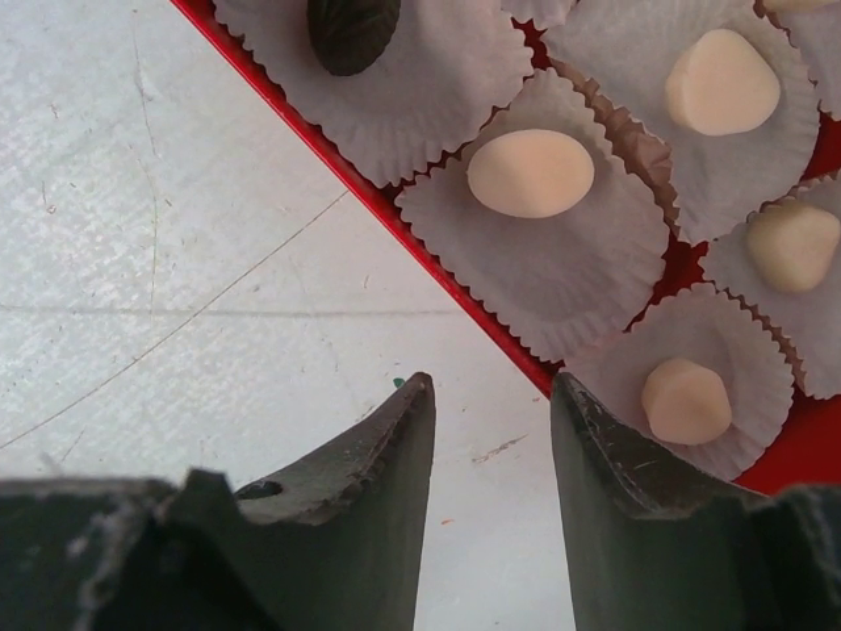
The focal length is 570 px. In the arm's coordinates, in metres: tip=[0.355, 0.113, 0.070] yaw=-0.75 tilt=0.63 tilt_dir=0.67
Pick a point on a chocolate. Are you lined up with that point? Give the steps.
Chocolate: at (354, 25)
Going straight down, the gripper lands at: (477, 337)
Gap right in the image ≈ -0.035 m
Gap up in the image ≈ 0.096 m
Image right, in the arm's axes = (cos(yaw), sin(yaw)) = (cos(-0.75), sin(-0.75)) = (0.732, -0.682)
Image up, in the arm's axes = (-sin(yaw), cos(yaw)) = (0.682, 0.732)
Move = gap right × image right + gap up × image up = -0.035 × (0.732, -0.682) + 0.096 × (0.682, 0.732) = (0.040, 0.094) m
New position = tip + move = (0.355, 0.113) + (0.040, 0.094) = (0.395, 0.207) m
Distance to move = √(0.040² + 0.094²) = 0.102 m
Lined up (within 0.02 m)? 0.102 ≥ 0.02, so no
